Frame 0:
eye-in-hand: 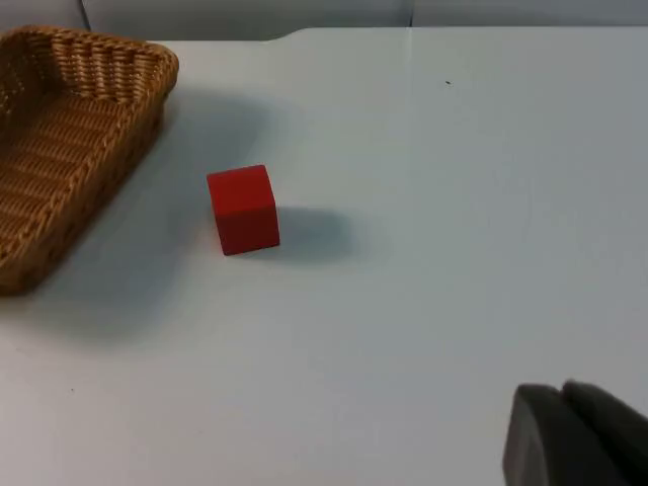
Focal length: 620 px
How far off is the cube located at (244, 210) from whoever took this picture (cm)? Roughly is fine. It's about 47 cm away.
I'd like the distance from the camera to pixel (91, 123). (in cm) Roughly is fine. Its depth is about 61 cm.
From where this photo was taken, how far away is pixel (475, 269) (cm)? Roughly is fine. The camera is 50 cm from pixel (475, 269).
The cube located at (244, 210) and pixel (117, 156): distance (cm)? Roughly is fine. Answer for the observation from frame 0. My estimate is 13 cm.
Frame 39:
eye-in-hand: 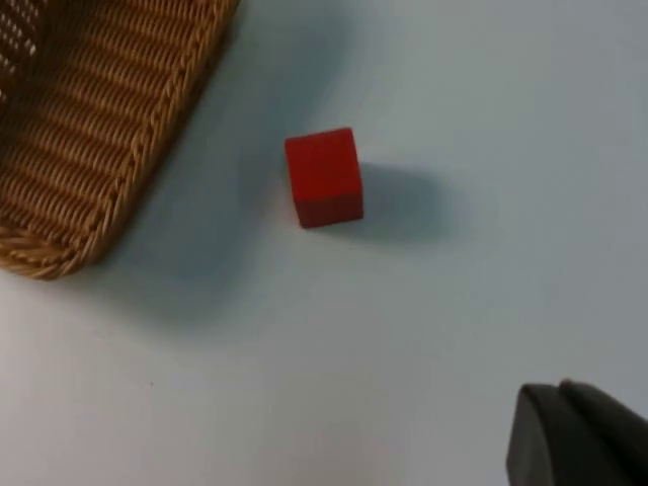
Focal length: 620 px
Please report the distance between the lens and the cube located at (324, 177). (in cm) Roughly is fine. That's 42 cm.
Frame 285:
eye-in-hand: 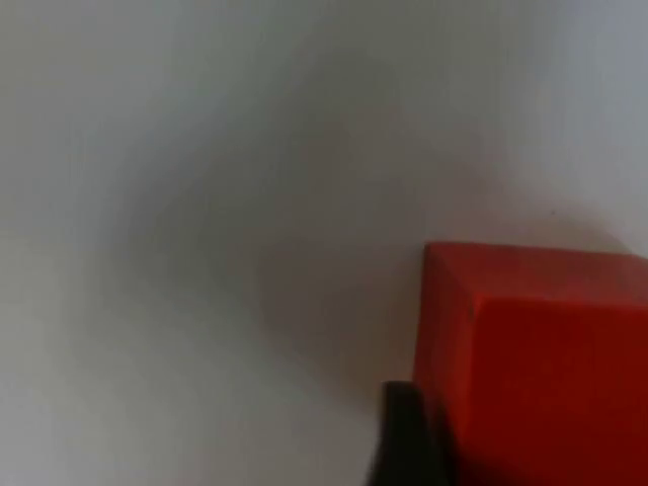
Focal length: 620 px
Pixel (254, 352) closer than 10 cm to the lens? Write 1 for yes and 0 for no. 0
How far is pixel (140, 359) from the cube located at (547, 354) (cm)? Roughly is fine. That's roughly 9 cm.
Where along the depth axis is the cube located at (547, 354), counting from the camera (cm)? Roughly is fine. Looks like 9 cm.
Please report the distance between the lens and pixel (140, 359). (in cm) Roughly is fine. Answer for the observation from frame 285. 15 cm, roughly.
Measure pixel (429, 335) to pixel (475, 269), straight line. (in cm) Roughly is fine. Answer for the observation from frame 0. They're about 8 cm apart.
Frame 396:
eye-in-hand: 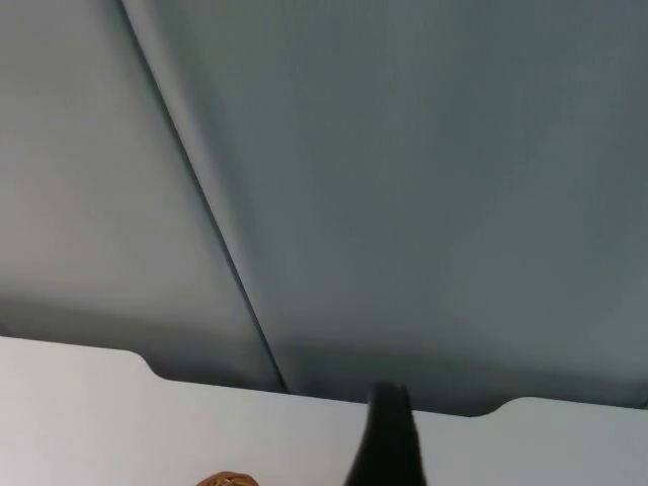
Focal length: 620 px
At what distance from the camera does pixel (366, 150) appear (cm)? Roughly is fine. Looks like 42 cm.
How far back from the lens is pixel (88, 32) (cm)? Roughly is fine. Its depth is about 40 cm.
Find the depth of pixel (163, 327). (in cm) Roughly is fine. Its depth is about 73 cm.
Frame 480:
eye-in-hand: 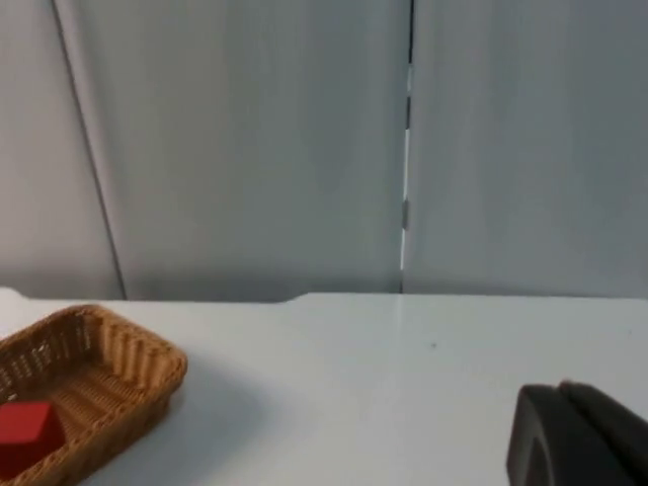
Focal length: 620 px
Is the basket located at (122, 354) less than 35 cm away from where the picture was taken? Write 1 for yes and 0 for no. 0
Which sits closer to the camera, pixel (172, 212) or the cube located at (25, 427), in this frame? The cube located at (25, 427) is closest.
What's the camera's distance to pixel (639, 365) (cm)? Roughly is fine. It's about 72 cm away.
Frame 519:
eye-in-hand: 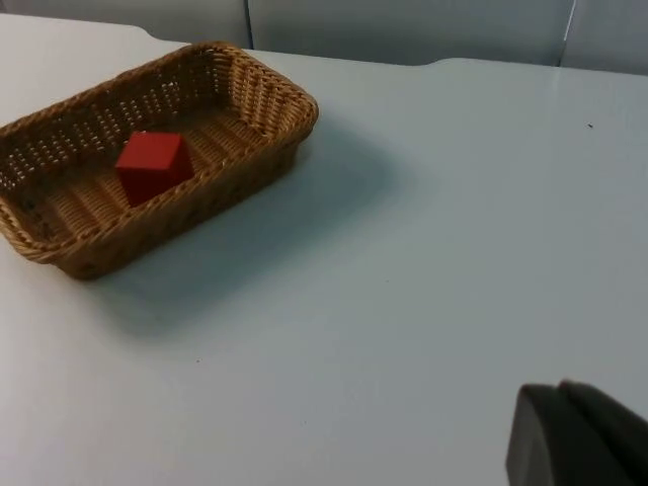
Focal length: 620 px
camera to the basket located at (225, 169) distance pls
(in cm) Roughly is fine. It's roughly 53 cm from the lens.
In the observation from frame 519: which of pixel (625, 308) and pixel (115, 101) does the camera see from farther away Pixel (115, 101) is the more distant one.
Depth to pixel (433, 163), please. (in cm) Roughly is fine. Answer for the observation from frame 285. 14 cm from the camera.
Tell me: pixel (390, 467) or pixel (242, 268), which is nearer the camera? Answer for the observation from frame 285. Pixel (390, 467) is closer to the camera.
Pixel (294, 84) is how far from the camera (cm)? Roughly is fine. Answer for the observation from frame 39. 50 cm from the camera.
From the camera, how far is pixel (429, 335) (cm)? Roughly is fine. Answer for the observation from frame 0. I'd say 46 cm.
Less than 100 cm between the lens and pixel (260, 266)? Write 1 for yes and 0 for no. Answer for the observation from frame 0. 1
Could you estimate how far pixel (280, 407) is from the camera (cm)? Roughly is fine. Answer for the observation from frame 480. 66 cm.
